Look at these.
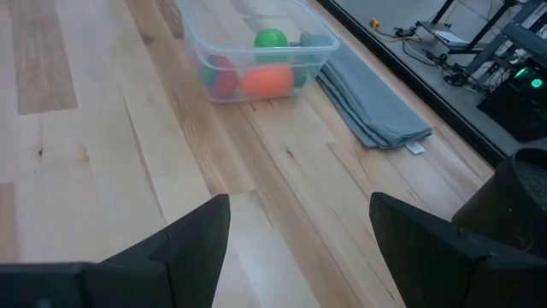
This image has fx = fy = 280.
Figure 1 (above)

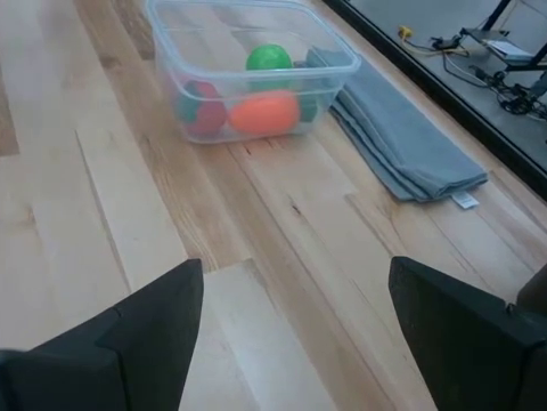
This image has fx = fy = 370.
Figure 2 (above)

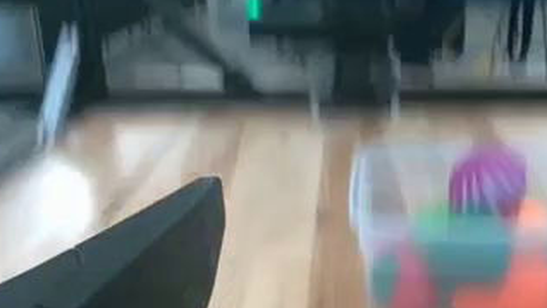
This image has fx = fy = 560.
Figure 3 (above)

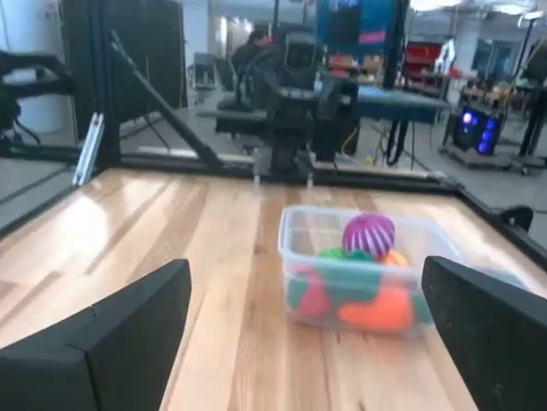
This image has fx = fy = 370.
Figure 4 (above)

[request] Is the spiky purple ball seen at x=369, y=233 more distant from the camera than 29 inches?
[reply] no
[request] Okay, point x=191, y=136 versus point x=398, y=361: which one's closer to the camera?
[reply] The nearer one is point x=398, y=361.
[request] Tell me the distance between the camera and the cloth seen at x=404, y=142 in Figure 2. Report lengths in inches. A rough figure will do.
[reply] Roughly 16 inches.
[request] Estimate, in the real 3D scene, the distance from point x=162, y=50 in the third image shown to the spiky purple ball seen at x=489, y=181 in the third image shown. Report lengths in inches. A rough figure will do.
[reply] Close to 22 inches.
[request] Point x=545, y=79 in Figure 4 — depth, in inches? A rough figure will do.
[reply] 148 inches or so.
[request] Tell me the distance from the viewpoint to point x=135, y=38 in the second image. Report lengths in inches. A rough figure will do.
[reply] The depth is 17 inches.
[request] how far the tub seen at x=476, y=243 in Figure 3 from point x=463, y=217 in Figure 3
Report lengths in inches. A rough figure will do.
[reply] Around 2 inches, point to point.
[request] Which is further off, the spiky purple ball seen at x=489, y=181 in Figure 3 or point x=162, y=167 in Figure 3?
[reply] Point x=162, y=167 in Figure 3 is further.
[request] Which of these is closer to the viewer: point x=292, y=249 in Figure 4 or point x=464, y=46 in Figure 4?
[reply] Looks like point x=292, y=249 in Figure 4.
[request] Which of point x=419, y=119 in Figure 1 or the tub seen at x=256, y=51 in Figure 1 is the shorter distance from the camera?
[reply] Pretty sure it's the tub seen at x=256, y=51 in Figure 1.
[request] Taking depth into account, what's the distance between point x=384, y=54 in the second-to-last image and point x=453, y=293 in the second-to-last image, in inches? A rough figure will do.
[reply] I'd say 18 inches.
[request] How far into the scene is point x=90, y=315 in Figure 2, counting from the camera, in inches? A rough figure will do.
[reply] 9 inches.
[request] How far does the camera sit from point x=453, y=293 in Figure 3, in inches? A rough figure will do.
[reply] The camera is 13 inches from point x=453, y=293 in Figure 3.
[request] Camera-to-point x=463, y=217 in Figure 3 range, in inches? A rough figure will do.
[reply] 14 inches, roughly.
